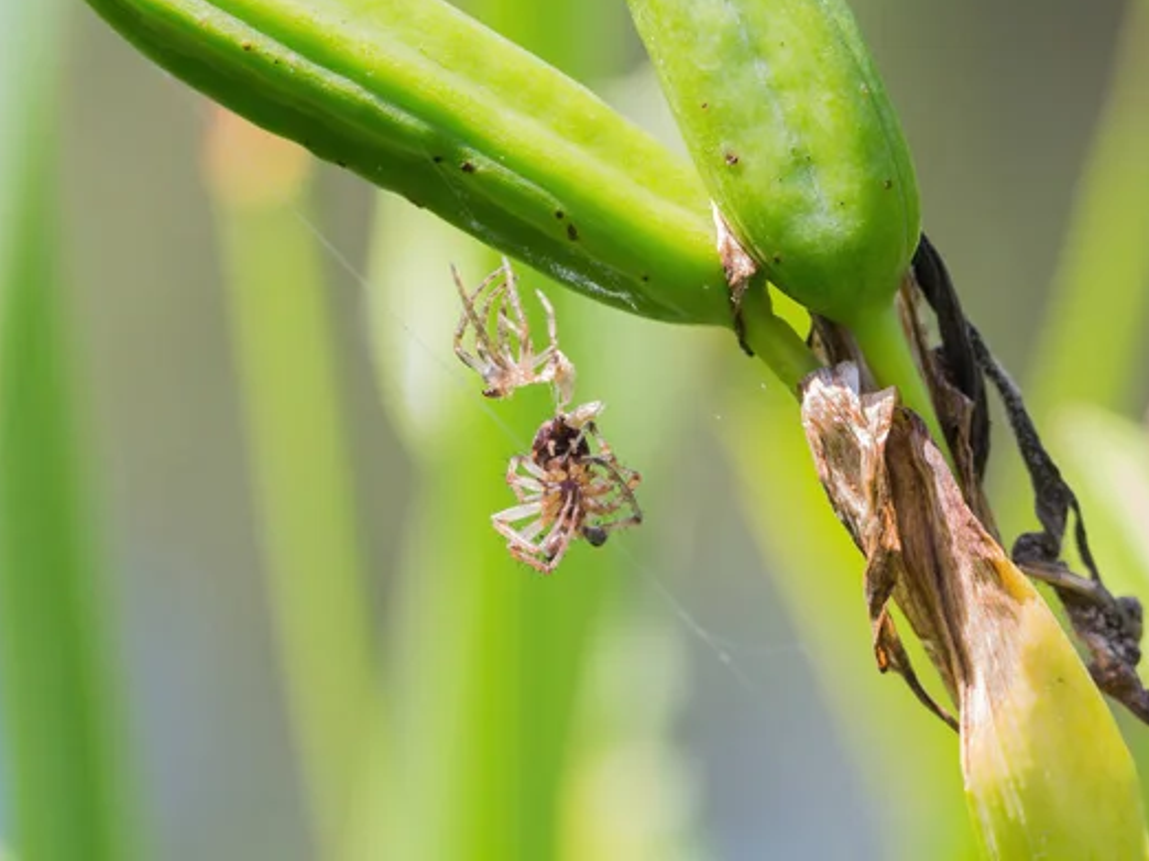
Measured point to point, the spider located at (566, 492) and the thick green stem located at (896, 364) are 3.0 centimetres apart.
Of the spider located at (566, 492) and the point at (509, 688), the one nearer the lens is the spider located at (566, 492).
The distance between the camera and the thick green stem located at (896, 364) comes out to 15.3 centimetres.
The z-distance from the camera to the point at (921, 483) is 15.2 centimetres.
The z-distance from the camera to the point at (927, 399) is 15.4 centimetres.
